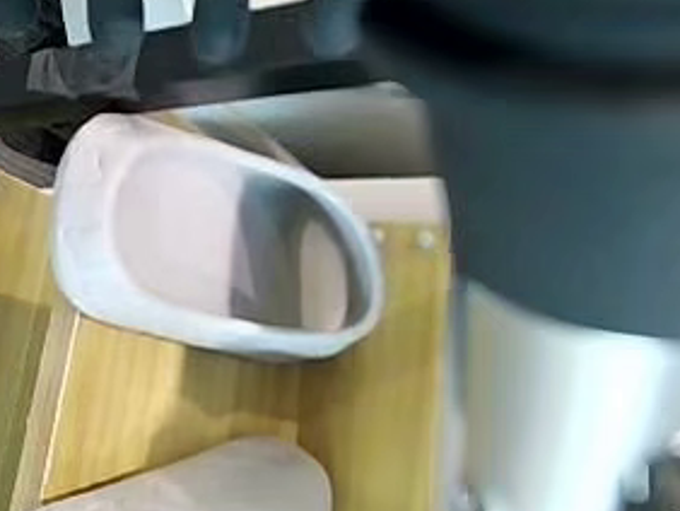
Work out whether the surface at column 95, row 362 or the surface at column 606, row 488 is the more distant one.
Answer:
surface at column 95, row 362
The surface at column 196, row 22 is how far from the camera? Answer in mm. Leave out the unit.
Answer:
155
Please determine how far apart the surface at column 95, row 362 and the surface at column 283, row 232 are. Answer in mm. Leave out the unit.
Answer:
105
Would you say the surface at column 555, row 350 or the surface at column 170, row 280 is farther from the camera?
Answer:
surface at column 170, row 280
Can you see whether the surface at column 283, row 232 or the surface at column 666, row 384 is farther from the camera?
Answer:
surface at column 283, row 232
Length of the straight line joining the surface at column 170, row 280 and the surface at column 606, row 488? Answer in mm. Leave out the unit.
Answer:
218
